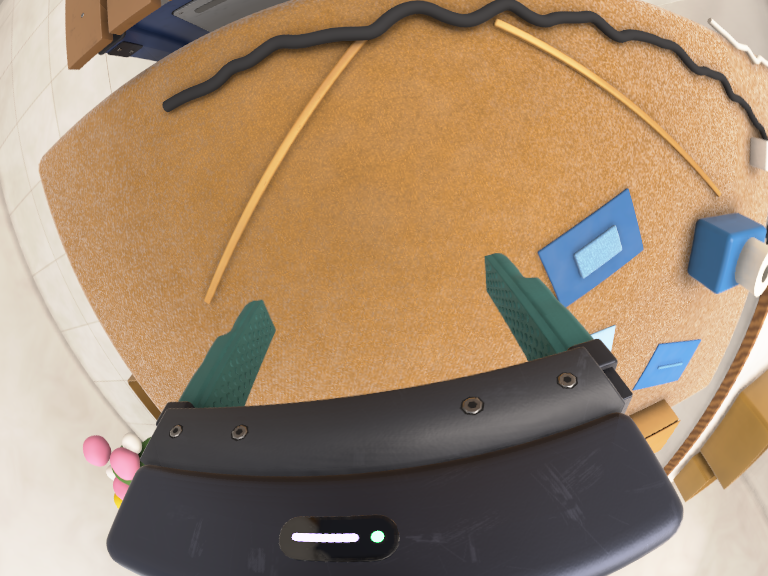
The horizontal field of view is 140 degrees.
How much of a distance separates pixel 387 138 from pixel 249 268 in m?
0.229

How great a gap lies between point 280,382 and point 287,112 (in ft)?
1.268

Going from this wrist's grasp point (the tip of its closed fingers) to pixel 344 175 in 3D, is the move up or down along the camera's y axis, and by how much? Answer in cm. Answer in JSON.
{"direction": "up", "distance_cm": 12.6}

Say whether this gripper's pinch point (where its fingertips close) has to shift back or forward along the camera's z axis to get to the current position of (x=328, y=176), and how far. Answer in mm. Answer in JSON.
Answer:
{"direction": "forward", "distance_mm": 173}

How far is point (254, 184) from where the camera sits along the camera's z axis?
32.5 centimetres

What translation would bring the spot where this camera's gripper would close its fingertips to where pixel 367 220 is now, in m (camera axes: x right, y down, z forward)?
(-0.014, -0.080, 0.198)

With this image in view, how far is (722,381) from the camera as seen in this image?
729 millimetres

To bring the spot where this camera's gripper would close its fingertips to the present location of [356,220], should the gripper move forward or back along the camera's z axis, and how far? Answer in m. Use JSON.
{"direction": "forward", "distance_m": 0.197}

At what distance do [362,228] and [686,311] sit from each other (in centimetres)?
65.7

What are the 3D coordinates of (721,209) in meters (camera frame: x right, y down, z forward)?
(0.628, -0.146, 0.328)

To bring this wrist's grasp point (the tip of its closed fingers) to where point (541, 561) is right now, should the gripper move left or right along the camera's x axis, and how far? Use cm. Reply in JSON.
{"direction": "right", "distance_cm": 2.6}

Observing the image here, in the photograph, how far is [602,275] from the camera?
1.256ft

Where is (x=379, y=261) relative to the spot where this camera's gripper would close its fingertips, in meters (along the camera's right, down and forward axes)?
(0.000, -0.035, 0.222)

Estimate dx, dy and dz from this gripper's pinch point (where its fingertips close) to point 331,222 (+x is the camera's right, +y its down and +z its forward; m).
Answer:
(-0.055, -0.078, 0.198)

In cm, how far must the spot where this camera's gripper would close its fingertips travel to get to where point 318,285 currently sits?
24.7

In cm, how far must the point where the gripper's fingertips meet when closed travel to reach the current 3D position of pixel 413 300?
25.2

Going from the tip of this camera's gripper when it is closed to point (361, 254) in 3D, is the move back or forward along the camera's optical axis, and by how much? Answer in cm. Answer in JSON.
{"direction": "forward", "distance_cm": 21.7}

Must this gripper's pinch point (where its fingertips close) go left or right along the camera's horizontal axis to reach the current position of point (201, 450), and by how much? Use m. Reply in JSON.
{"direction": "left", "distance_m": 0.036}

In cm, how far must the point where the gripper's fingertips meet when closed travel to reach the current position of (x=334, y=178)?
21.8

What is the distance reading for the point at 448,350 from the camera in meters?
0.441
